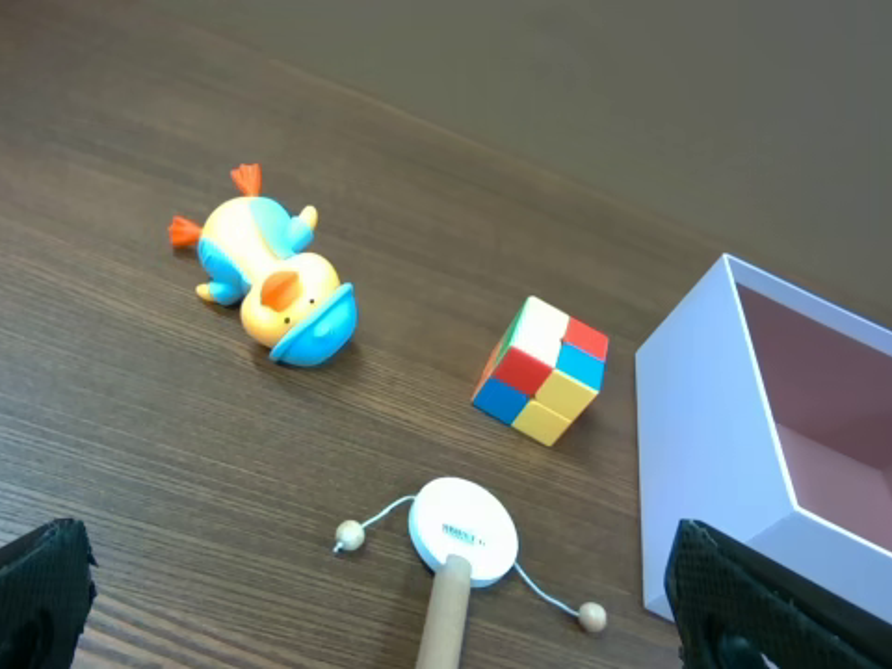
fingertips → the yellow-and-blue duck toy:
0.203 m
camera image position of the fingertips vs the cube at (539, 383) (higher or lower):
lower
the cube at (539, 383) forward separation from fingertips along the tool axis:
0.195 m
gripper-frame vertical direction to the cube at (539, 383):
down
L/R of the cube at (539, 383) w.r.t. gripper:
right
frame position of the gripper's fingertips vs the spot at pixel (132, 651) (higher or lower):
higher
